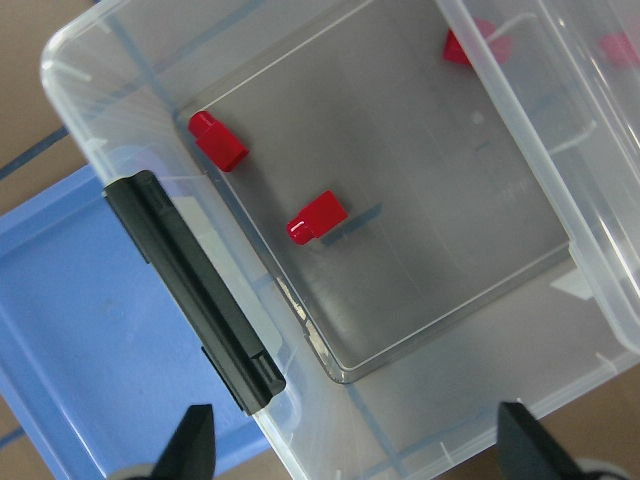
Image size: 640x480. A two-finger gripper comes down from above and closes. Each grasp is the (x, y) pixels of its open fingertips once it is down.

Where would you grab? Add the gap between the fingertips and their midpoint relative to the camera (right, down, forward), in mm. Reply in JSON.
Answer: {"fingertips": [[300, 198], [331, 240]], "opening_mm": 53, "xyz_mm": [-8, -20, 466]}

